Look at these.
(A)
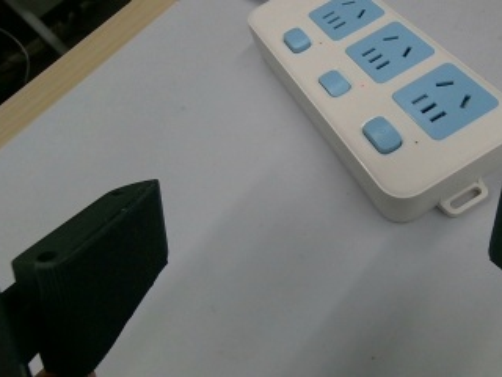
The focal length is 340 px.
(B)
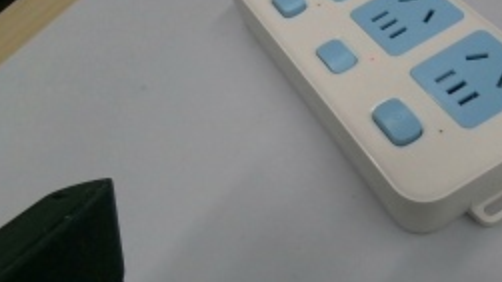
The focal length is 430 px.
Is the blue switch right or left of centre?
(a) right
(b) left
(a) right
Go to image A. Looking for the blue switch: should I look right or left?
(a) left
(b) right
(b) right
